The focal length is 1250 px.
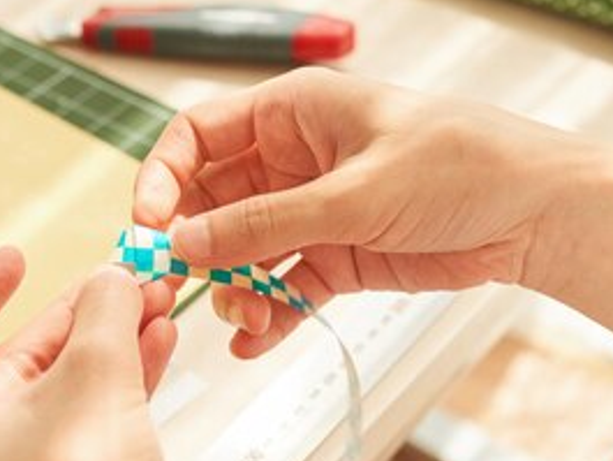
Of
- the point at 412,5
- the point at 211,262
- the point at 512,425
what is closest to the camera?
the point at 211,262

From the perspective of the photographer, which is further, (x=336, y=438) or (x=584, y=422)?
(x=584, y=422)

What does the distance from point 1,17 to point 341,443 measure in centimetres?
44

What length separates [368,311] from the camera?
2.44 feet

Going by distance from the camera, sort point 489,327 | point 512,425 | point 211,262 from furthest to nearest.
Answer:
point 512,425 → point 489,327 → point 211,262

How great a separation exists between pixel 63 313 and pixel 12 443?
0.09m

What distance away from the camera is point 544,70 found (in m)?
0.90

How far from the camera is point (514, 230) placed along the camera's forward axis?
0.70m

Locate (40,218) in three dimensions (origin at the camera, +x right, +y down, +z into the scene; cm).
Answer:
(-16, -1, 75)

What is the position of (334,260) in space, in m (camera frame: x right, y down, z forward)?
(0.02, 0.02, 0.75)

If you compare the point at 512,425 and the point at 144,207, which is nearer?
the point at 144,207

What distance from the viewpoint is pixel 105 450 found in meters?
0.50

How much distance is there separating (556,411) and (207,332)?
1.13 metres

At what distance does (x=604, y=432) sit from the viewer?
173 cm

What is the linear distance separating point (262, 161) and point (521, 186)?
0.54 feet

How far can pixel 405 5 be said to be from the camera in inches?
37.5

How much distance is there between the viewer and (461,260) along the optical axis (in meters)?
0.74

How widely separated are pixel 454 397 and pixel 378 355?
3.57 ft

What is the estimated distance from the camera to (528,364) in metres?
1.81

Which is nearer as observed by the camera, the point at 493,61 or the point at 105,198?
the point at 105,198

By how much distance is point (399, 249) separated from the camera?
71 cm

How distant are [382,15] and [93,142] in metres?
0.26

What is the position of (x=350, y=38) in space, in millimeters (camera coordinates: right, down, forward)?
(30, -134, 885)
